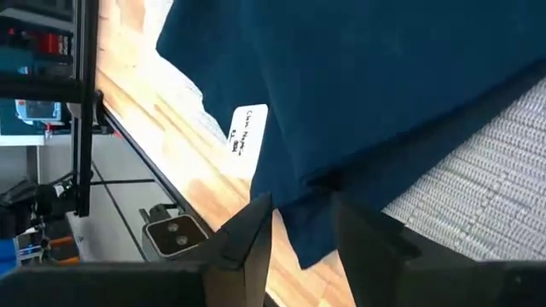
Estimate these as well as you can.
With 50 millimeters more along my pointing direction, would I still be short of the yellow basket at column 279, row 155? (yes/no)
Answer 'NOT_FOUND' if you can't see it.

NOT_FOUND

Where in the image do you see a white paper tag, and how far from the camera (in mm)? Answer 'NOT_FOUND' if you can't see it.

column 246, row 137, 214 millimeters

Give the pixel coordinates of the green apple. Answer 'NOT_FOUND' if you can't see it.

NOT_FOUND

